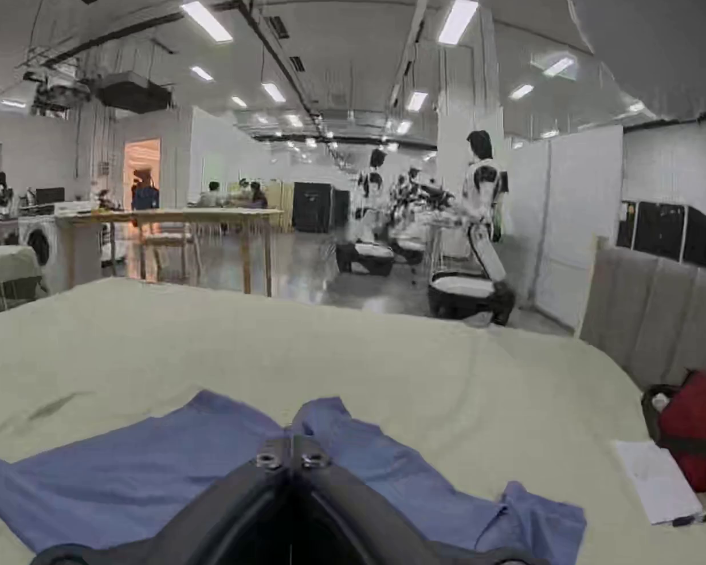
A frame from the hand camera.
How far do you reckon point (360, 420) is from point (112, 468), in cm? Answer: 38.1 centimetres or so.
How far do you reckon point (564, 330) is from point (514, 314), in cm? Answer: 51.6 centimetres or so.
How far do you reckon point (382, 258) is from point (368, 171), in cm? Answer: 107.9 centimetres or so.
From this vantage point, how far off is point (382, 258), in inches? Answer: Approximately 156.0 inches.
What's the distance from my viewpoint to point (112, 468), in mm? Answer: Depth: 295 millimetres.
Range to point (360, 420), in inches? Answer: Looks like 19.6 inches.
